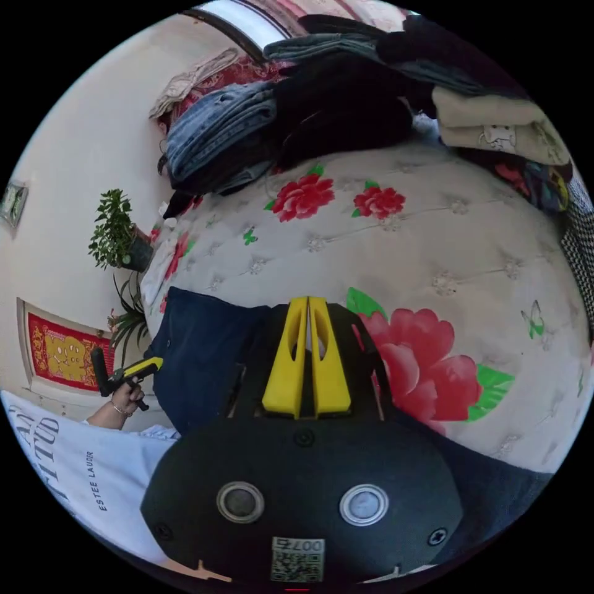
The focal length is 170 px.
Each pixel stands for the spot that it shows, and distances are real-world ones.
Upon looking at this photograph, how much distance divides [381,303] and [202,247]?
1.536 ft

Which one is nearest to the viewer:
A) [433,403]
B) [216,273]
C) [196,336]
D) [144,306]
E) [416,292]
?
[433,403]

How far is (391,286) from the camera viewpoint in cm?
19.0

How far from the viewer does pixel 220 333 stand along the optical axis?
26.0cm

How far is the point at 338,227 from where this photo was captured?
9.76 inches

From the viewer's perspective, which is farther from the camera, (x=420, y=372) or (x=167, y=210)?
(x=167, y=210)

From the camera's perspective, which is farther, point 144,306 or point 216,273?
point 144,306

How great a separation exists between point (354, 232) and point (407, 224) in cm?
7.7

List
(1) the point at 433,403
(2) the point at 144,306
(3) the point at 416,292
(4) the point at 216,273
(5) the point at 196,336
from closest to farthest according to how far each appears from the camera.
1. (1) the point at 433,403
2. (3) the point at 416,292
3. (5) the point at 196,336
4. (4) the point at 216,273
5. (2) the point at 144,306

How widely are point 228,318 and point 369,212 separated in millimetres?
276

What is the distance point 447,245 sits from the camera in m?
0.17

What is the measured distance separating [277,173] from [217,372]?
0.47m

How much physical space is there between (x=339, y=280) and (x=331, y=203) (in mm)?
149

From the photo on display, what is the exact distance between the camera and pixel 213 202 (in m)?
0.52

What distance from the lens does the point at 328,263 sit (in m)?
0.24

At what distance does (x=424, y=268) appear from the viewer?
6.92 inches

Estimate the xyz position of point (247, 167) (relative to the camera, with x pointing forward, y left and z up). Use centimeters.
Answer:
(37.5, 13.8, 36.6)

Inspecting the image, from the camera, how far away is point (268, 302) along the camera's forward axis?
0.27m

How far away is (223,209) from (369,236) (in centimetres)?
44.4

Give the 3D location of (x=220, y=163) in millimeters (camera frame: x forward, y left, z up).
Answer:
(336, 201, 357)

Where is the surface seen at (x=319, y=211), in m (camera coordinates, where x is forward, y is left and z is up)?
(0.275, -0.036, 0.158)

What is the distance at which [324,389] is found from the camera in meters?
0.06

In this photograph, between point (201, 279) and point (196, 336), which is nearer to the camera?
point (196, 336)
